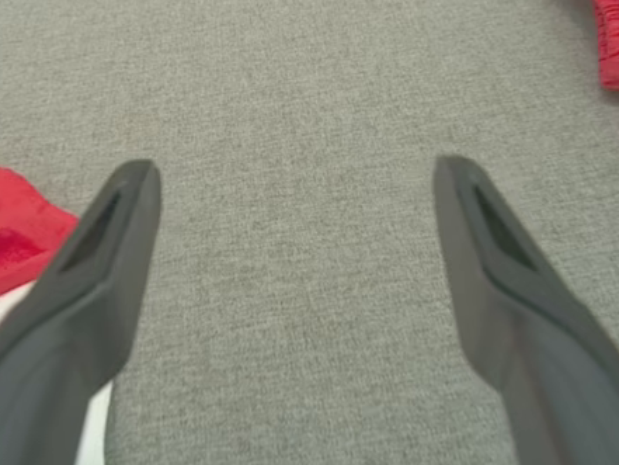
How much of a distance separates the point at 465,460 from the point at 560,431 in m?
0.128

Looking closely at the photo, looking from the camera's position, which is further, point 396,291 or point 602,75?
point 602,75

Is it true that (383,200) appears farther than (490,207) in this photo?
Yes

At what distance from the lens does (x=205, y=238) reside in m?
0.237

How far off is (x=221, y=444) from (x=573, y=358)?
0.140 meters

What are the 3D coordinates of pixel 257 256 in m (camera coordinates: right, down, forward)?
(-0.018, 0.008, 0.232)

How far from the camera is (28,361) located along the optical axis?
0.241 feet

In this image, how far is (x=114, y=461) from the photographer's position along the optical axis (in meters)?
0.198

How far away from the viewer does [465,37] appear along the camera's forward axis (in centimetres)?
29.3

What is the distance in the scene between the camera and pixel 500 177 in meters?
0.243

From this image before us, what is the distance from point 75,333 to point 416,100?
0.696 feet

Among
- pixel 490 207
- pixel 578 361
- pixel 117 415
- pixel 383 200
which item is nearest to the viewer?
pixel 578 361

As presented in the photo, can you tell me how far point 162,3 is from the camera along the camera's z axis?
0.339 m

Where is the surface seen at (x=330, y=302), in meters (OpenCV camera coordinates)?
(0.006, 0.021, 0.220)

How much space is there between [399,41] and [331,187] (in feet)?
0.292

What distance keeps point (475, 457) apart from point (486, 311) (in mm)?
119

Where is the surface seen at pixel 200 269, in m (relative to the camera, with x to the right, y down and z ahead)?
(-0.036, 0.012, 0.231)

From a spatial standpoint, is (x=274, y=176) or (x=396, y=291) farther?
(x=274, y=176)

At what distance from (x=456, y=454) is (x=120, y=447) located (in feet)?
0.299

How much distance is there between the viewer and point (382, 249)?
229 millimetres

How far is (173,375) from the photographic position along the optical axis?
0.211 m

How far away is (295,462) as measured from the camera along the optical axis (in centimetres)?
19.6

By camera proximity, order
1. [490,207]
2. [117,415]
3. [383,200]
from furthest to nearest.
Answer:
[383,200], [117,415], [490,207]
